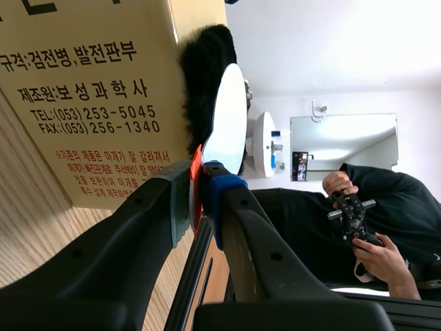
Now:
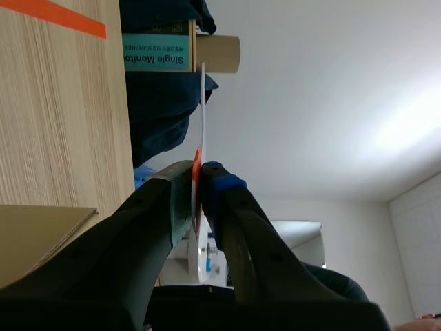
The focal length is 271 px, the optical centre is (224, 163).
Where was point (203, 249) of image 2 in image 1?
[268, 147]
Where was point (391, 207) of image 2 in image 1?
out of view
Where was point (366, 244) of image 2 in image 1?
out of view
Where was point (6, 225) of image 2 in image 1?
out of view
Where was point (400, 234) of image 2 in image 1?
out of view
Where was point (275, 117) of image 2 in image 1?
out of view
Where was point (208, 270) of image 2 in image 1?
[273, 166]
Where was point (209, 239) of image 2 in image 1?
[273, 137]
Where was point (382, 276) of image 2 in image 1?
out of view
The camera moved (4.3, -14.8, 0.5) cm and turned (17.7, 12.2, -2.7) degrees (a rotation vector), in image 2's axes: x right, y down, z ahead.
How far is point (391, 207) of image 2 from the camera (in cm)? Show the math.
Same point in image 1: out of view, so can't triangulate
Depth by eye: about 232.3 cm
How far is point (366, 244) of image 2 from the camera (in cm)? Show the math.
Same point in image 1: out of view, so can't triangulate
Depth by eye: about 227.1 cm
